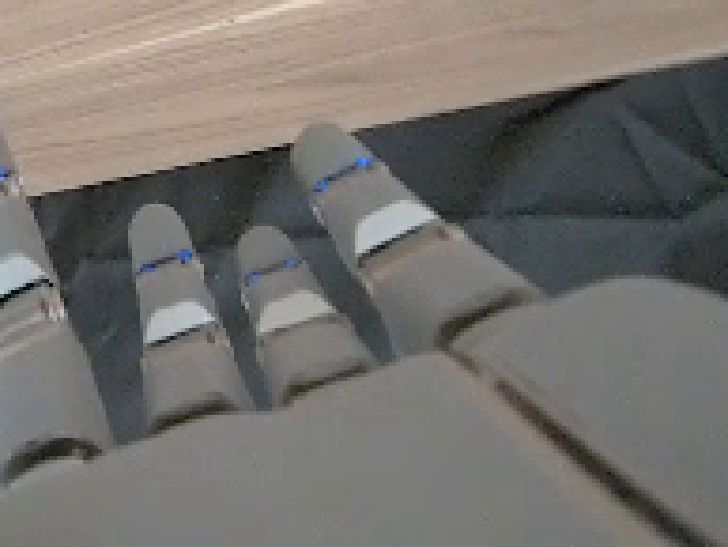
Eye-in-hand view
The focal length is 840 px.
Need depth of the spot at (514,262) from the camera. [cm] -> Around 60.2 cm.
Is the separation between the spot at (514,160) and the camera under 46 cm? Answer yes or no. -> No.
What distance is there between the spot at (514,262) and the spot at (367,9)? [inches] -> Around 8.5 in.
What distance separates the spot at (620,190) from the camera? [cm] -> Around 61.3 cm.
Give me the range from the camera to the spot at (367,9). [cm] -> Around 43.7 cm.
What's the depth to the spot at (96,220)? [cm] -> Around 58.4 cm.
